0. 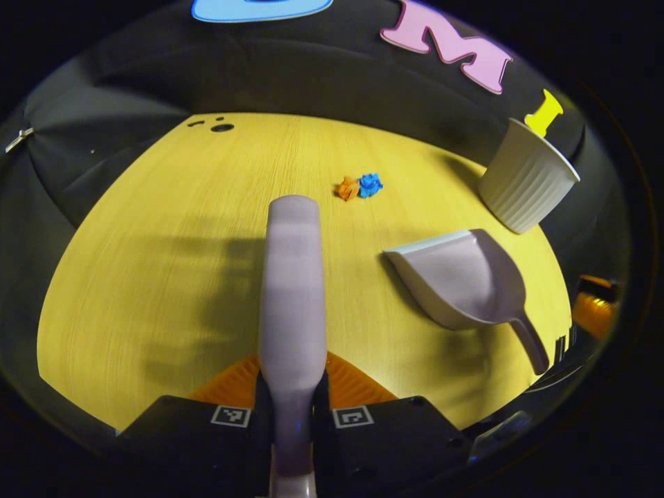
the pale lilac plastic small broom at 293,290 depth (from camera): 11.6 cm.
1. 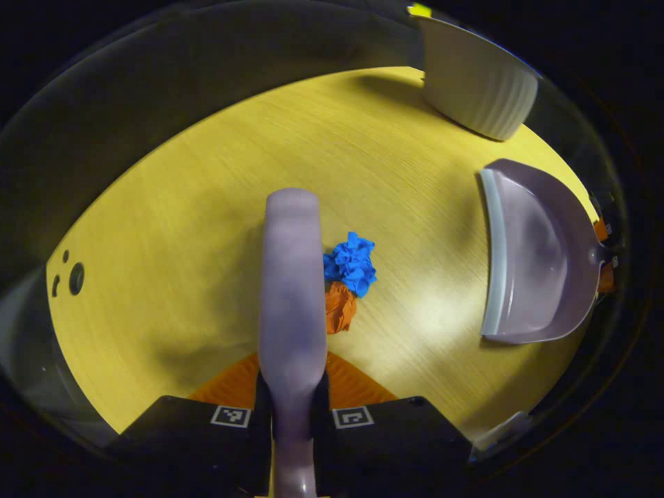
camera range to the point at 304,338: 10.2 cm.
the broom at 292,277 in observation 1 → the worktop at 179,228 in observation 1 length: 15.2 cm.
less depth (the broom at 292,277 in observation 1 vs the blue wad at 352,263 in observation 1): The broom.
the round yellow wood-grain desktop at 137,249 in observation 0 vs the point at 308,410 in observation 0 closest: The point at 308,410 in observation 0.
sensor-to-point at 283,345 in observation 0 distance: 9.9 cm.
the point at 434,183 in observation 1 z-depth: 22.2 cm.
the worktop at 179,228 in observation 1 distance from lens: 18.3 cm.
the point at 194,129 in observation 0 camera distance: 37.3 cm.
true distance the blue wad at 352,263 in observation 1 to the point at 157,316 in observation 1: 18.6 cm.
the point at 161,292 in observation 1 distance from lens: 15.8 cm.
